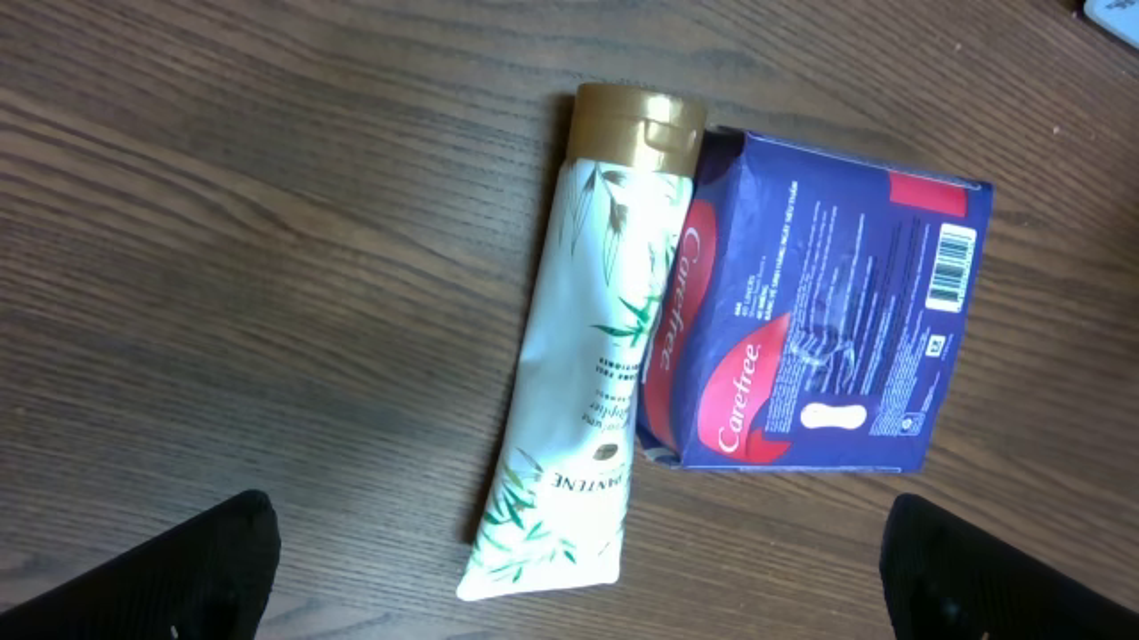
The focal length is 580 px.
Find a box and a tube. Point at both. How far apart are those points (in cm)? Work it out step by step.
Box: at (796, 370), depth ≈ 21.0 cm
Tube: at (552, 527), depth ≈ 22.8 cm
Offset across the image ≈ 10.9 cm
Depth offset = 22.8 − 21.0 = 1.8 cm
Straight-line distance = √(offset across the image² + depth offset²) = √(10.9² + 1.8²) = 11.0 cm
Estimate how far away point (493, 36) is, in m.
0.22
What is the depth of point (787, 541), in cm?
29.9
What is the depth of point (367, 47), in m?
0.21
